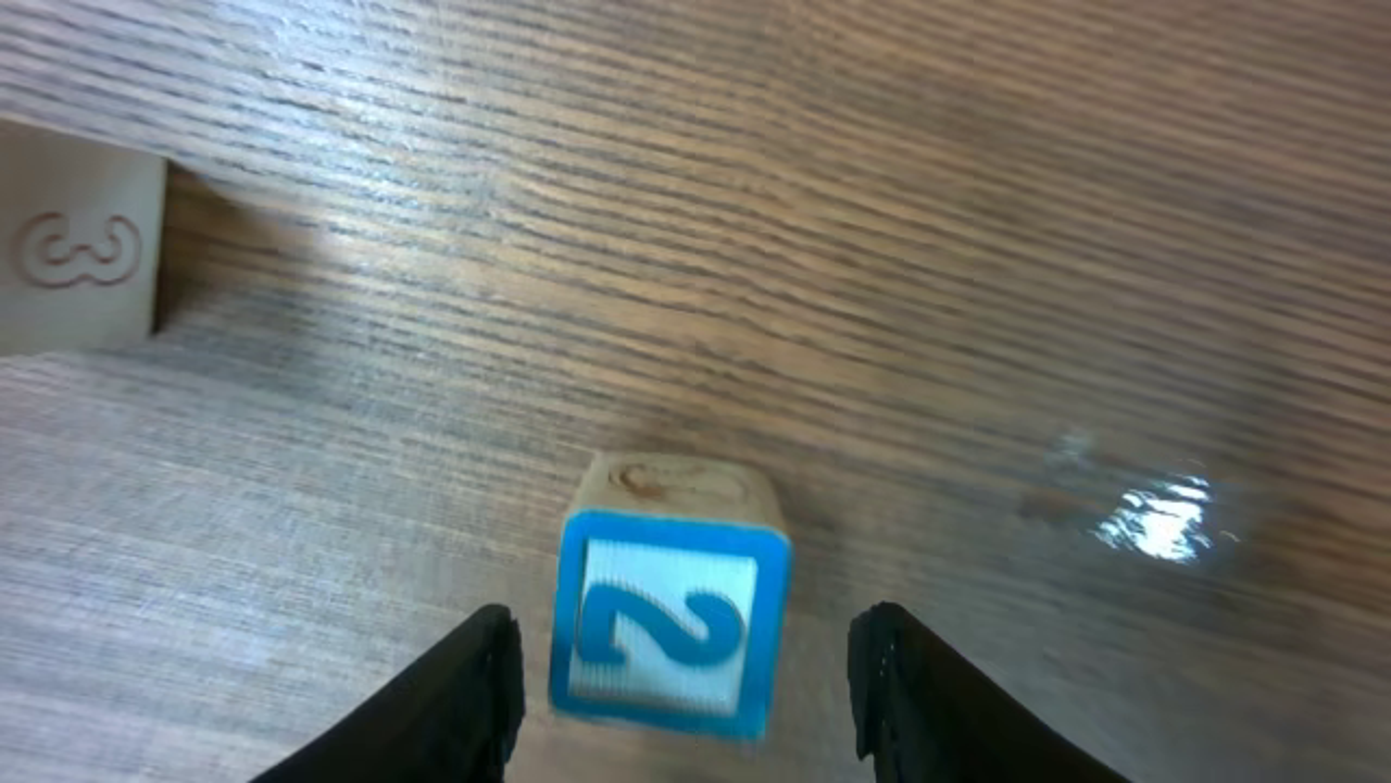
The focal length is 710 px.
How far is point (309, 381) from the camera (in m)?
0.118
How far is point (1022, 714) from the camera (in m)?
0.064
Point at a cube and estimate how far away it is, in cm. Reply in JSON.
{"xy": [674, 542], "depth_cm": 8.8}
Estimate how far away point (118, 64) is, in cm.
11.0
